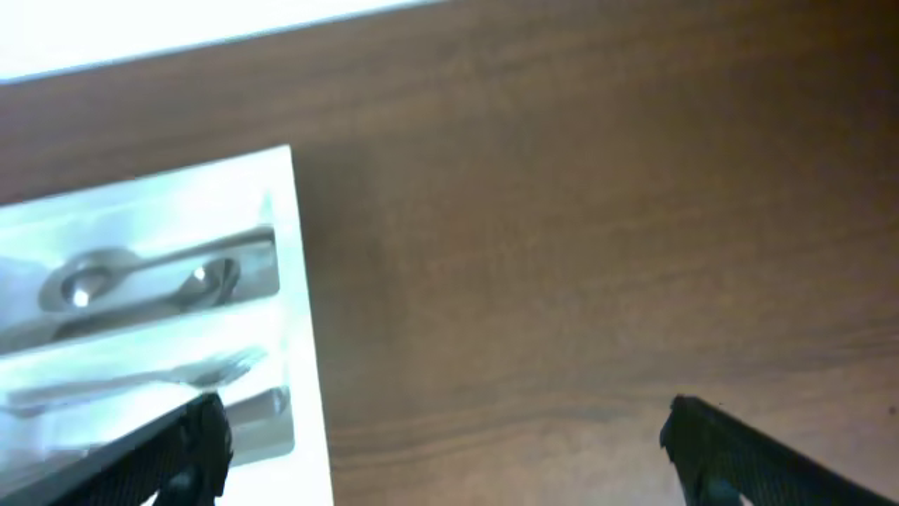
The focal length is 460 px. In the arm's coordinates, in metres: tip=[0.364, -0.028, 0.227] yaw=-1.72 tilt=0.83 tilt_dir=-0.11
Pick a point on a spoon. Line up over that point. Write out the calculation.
Spoon: pixel (99, 269)
Where the gripper would land: (459, 436)
Gap right in the picture ≈ -0.290 m
Gap up in the picture ≈ 0.120 m
Picture right, in the arm's axes = (cos(yaw), sin(yaw)) = (cos(-1.72), sin(-1.72)) = (-0.149, -0.989)
Picture up, in the arm's axes = (-sin(yaw), cos(yaw)) = (0.989, -0.149)
Move = gap right · picture right + gap up · picture up = -0.290 · (-0.149, -0.989) + 0.120 · (0.989, -0.149) = (0.162, 0.269) m
Target = tip + move = (0.364, -0.028) + (0.162, 0.269) = (0.526, 0.241) m
Distance to move = √(0.162² + 0.269²) = 0.314 m
Lined up to begin with (within 0.02 m)? 0.314 ≥ 0.02, so no
